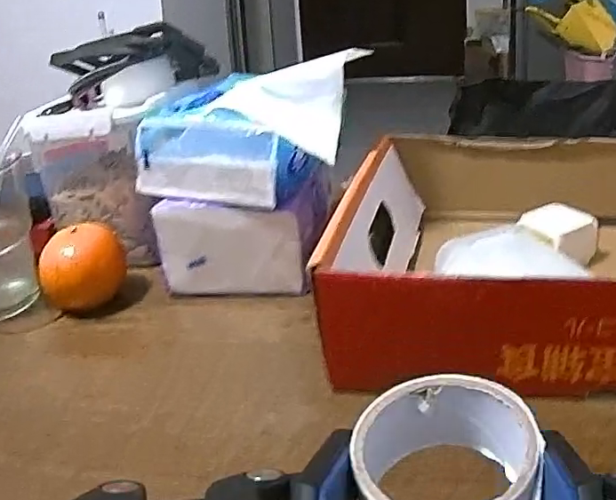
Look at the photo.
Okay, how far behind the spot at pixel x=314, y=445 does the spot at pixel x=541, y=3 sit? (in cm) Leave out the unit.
215
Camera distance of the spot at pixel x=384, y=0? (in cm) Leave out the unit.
438
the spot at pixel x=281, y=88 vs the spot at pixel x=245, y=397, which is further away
spot at pixel x=281, y=88
